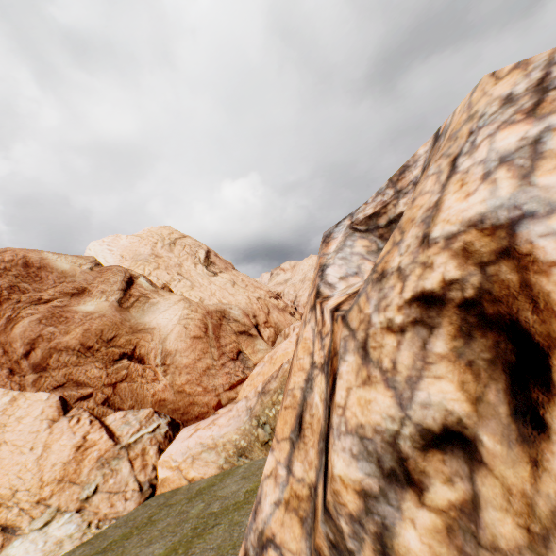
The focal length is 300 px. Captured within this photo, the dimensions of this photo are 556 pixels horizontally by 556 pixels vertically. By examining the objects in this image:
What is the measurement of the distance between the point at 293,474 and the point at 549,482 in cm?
365

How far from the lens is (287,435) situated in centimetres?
531

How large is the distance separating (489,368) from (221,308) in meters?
19.6

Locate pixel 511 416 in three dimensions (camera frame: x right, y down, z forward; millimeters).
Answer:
(1880, 1117, 2401)

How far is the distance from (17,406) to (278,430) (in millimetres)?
14965

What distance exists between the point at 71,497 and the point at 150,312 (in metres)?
9.10

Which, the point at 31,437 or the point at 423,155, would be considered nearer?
the point at 423,155

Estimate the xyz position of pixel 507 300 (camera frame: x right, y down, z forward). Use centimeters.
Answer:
(199, 20, 256)

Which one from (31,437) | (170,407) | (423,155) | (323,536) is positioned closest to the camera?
(323,536)

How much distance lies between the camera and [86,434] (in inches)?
534

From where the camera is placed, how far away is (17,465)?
473 inches

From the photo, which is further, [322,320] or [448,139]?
[322,320]

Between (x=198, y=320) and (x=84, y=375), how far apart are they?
618 cm

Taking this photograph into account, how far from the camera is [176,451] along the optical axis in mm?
13849

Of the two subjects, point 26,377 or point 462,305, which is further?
point 26,377

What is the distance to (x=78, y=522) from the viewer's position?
36.1 feet

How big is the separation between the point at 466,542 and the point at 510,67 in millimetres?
5166

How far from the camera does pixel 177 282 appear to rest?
25.5m

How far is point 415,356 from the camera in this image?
10.2 ft

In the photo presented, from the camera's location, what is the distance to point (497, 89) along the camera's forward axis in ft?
11.8

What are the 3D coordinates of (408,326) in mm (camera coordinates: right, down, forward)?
(1406, 518, 3223)

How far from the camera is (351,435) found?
3.47 meters

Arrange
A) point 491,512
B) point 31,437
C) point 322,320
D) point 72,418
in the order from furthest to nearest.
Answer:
point 72,418
point 31,437
point 322,320
point 491,512
